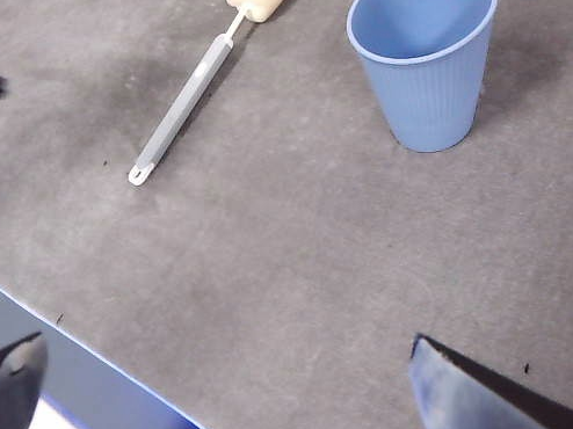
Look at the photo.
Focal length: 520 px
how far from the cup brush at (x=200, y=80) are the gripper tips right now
40.0 cm
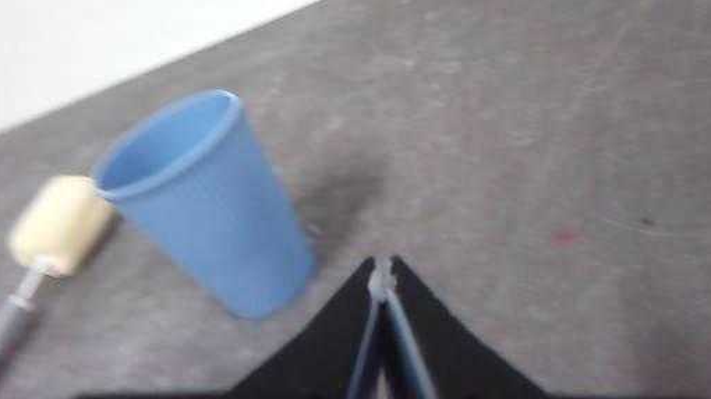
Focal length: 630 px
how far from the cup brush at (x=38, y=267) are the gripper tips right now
43.4 cm
